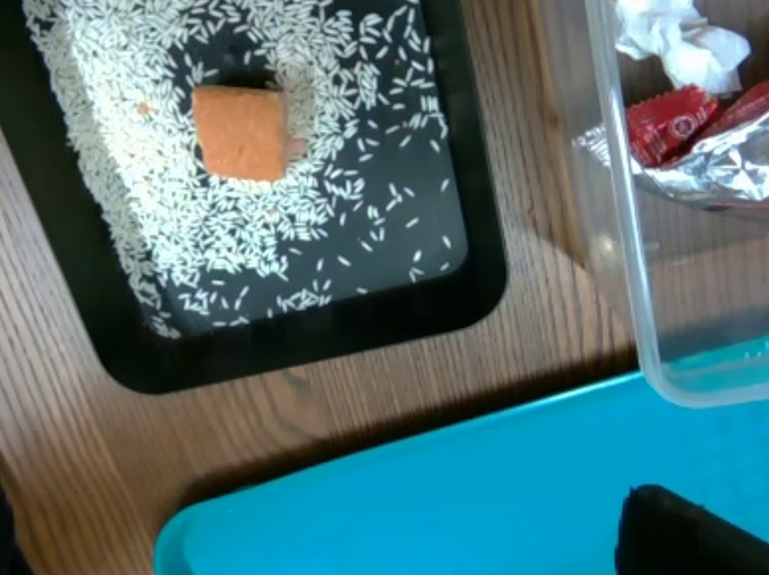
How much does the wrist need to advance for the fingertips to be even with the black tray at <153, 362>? 0.196 m in the pointing direction.
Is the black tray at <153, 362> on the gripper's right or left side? Left, judging by the image.
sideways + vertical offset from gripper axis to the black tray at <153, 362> The gripper should go 0.080 m left and 0.102 m down.
